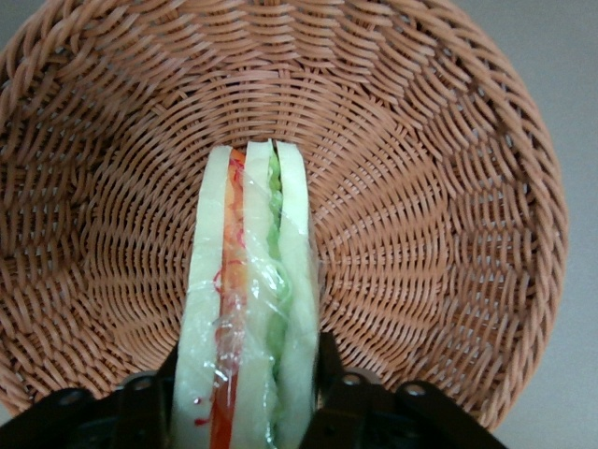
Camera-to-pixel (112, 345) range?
I'd estimate 0.223 m.
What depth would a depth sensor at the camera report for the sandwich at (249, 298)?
0.135 m, roughly.
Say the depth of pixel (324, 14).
Looks like 0.163 m.
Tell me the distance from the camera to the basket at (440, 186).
It's roughly 0.204 m from the lens.
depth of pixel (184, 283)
0.214 m.
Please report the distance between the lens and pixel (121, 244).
0.210 m, roughly.
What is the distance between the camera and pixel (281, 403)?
Maybe 0.128 m.
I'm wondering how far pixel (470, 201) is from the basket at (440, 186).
The distance is about 0.018 m.
